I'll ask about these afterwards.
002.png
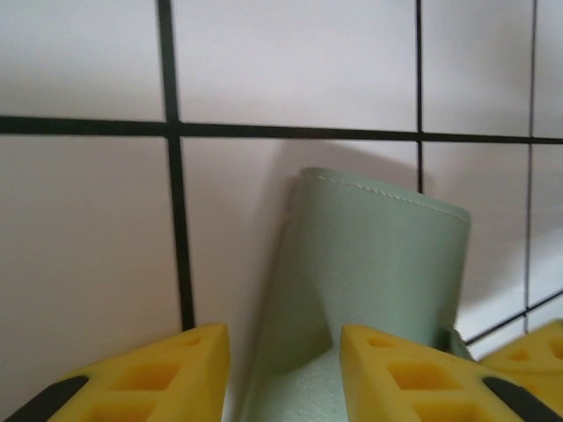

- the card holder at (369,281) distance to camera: 10.0 centimeters.
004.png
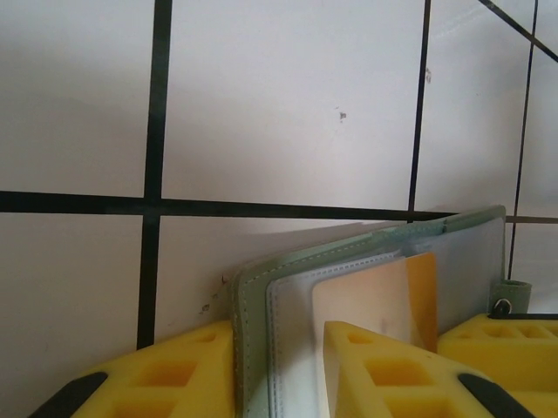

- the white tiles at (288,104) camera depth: 9.8 centimeters.
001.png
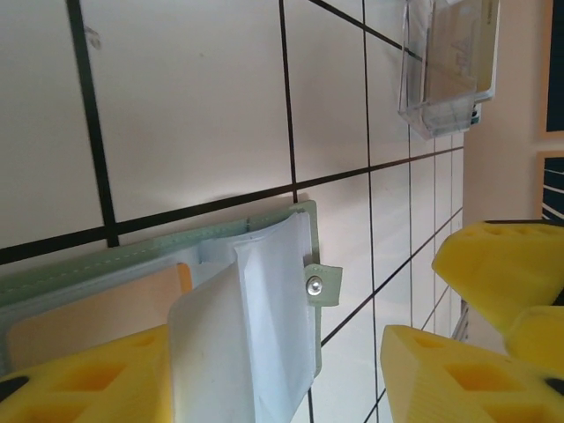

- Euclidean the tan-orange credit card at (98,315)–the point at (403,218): 28.8 centimeters.
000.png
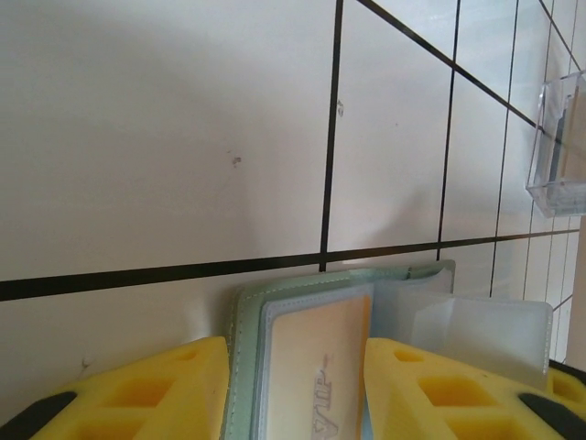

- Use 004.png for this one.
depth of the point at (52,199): 6.8 centimeters.
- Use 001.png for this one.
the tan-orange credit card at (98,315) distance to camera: 10.3 centimeters.
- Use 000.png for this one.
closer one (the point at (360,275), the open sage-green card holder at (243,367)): The open sage-green card holder at (243,367).
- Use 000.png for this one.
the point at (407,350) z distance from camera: 8.1 centimeters.
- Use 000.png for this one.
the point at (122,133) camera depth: 8.3 centimeters.
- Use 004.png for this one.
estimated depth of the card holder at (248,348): 8.8 centimeters.
